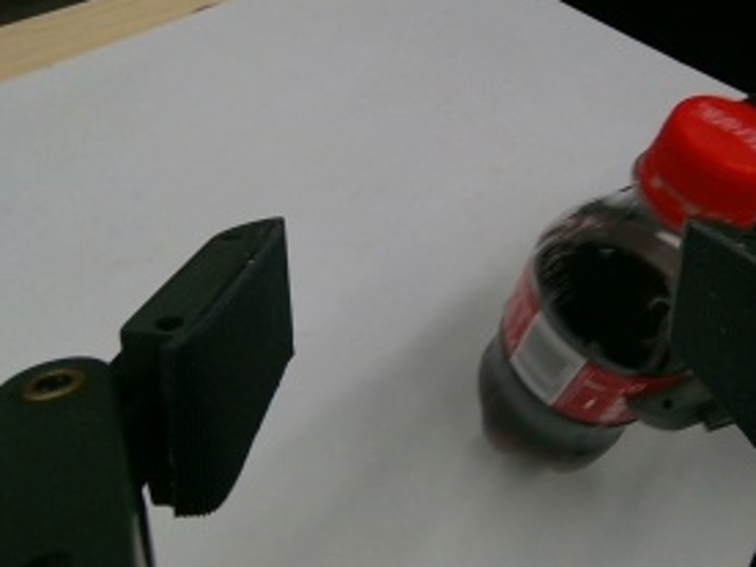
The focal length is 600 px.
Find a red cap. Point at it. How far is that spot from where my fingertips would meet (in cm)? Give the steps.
Where the fingertips would meet: at (497, 286), depth ≈ 11.2 cm
Red cap: at (716, 165), depth ≈ 13.4 cm
Forward = object depth − fingertip depth = 13.4 − 11.2 = 2.2 cm
Right of the fingertips ≈ 5.2 cm
Down from the fingertips ≈ -2.6 cm
Distance = √(forward² + right² + down²) = √(2.2² + 5.2² + (-2.6)²) = 6.2 cm
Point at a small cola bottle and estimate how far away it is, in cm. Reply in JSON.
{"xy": [579, 354], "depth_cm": 17.0}
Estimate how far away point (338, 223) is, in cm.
34.2
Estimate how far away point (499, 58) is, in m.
0.48
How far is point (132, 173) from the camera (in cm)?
34.1
